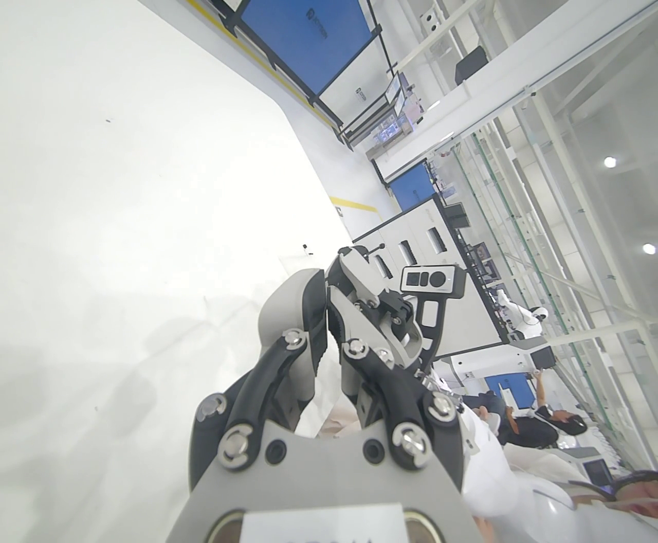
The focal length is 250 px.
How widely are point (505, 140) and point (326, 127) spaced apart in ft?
10.356

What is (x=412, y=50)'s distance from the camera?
3222 mm

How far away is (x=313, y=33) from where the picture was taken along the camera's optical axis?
1.929 metres

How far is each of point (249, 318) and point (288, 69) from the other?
111.30 inches

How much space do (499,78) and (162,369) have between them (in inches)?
169.18

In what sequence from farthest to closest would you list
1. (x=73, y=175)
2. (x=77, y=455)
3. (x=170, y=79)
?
1. (x=170, y=79)
2. (x=73, y=175)
3. (x=77, y=455)

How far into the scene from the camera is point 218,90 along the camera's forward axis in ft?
1.194

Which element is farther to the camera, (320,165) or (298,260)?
(320,165)

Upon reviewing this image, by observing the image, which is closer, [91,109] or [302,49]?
[91,109]

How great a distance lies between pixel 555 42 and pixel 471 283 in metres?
3.306

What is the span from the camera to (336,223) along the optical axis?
1.728 ft

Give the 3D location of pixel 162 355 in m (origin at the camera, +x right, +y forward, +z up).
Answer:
(-0.118, 0.167, -0.049)

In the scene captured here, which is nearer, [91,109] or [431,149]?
[91,109]

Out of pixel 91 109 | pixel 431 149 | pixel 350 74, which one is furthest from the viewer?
pixel 431 149

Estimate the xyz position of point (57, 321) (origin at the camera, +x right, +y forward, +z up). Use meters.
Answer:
(-0.157, 0.132, -0.019)

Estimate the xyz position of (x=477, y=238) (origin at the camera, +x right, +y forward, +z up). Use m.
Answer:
(2.810, 4.263, 0.906)

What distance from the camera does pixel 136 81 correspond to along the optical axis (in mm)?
245

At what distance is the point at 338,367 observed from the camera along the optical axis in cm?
32.2

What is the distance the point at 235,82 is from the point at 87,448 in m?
0.545

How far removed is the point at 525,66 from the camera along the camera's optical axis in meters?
2.536

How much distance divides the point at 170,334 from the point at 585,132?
4.916 meters

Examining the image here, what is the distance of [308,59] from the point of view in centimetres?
212.8

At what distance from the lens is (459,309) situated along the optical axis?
43.44 inches
